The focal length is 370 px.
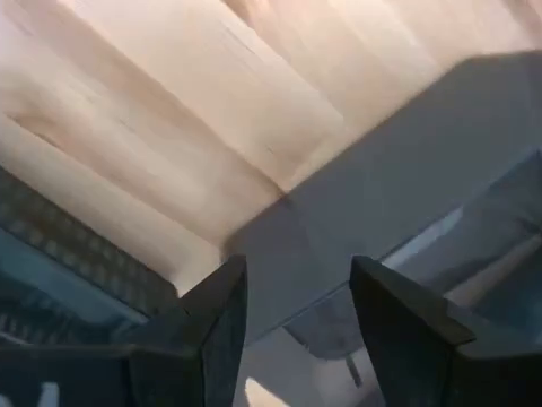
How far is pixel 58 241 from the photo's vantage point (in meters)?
0.15

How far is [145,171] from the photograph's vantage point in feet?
0.54

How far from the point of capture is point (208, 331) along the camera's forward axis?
2.45 inches

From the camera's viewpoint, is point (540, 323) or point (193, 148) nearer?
point (193, 148)

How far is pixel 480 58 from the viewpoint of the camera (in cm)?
16.9

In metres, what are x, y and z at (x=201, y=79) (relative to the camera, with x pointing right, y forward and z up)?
(-0.029, 0.153, 0.051)

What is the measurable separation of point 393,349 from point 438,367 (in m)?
0.02

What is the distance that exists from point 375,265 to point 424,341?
0.101 ft

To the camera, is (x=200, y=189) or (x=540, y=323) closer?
(x=200, y=189)

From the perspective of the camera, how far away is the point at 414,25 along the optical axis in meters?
0.16

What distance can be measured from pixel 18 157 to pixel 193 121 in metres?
0.07

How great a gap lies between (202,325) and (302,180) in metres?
0.12

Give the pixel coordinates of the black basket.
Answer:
(14,249)

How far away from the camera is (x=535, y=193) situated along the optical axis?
8.29 inches

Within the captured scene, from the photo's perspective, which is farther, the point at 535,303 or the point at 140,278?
the point at 535,303

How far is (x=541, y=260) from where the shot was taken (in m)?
0.23

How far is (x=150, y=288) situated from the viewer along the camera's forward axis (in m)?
0.17

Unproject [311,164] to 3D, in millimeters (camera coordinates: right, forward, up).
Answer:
(19, 178, 19)
